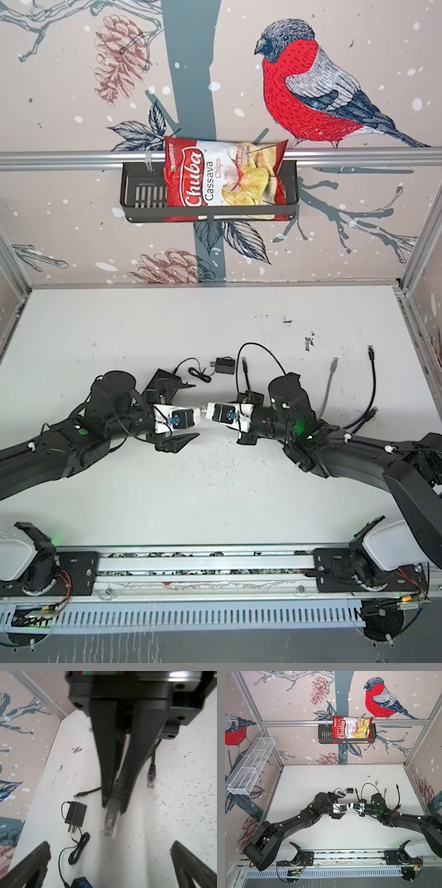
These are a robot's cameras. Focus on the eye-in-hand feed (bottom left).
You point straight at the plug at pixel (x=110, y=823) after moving 2 millimeters to the right and 14 millimeters up.
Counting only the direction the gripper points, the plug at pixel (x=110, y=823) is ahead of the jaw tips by 9 millimeters.
